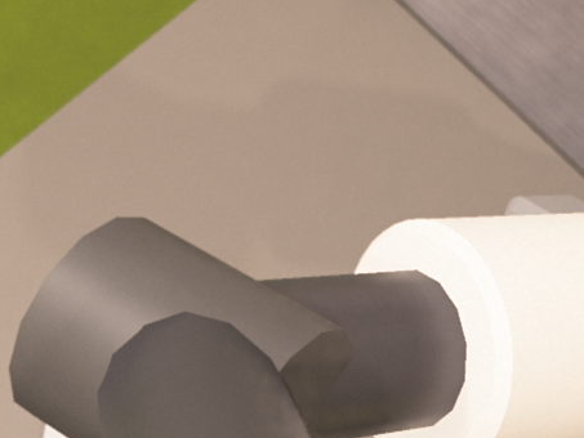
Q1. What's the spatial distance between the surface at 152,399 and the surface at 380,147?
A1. about 470 mm

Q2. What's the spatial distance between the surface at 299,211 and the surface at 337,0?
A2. about 147 mm

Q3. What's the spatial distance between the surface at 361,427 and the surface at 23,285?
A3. about 384 mm

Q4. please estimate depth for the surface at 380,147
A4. about 727 mm

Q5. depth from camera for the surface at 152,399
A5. about 268 mm

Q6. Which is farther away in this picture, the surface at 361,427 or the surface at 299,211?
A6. the surface at 299,211

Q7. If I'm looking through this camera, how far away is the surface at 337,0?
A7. about 791 mm

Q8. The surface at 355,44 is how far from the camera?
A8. about 770 mm

